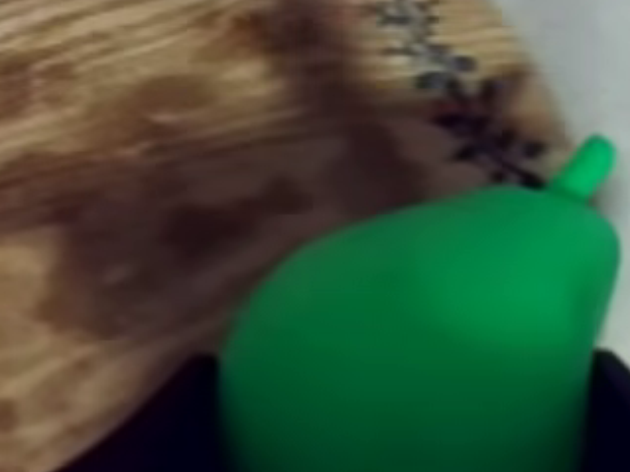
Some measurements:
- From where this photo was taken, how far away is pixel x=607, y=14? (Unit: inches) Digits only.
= 8
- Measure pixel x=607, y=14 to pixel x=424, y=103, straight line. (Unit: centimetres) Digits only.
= 7
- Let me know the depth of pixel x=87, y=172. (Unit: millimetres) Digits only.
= 221
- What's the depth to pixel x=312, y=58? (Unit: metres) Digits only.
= 0.21
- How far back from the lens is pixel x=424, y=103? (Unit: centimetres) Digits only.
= 21
